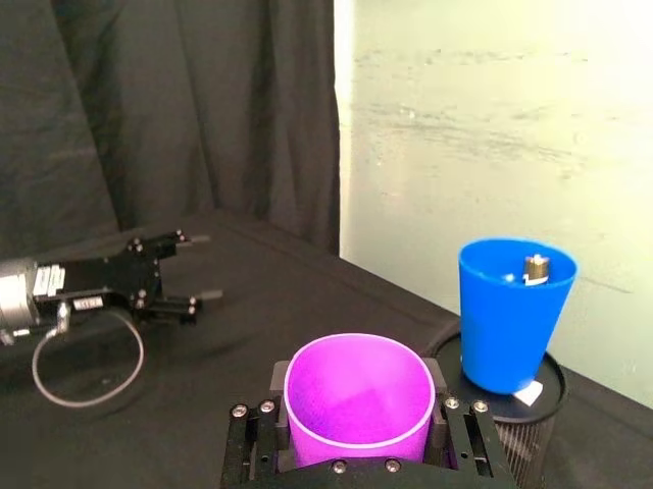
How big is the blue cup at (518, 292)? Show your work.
Physical span ≈ 9.3 cm
Edges: (518, 239), (518, 390)
Apparent span = 390 − 239 = 151 px
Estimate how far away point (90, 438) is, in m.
0.342
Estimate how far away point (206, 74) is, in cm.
77.3
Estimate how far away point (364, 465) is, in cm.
10.7
